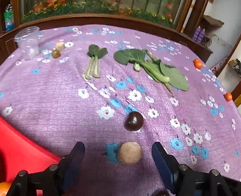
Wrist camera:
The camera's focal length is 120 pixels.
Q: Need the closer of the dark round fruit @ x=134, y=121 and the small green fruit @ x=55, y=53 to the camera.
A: dark round fruit
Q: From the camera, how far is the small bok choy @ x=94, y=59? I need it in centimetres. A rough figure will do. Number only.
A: 27
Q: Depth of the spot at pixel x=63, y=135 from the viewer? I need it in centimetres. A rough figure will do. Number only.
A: 14
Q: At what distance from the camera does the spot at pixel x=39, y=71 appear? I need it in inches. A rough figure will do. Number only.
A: 9
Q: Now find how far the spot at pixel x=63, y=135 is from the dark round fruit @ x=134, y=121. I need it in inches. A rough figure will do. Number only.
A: 4
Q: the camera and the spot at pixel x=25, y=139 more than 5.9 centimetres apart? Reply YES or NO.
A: YES.
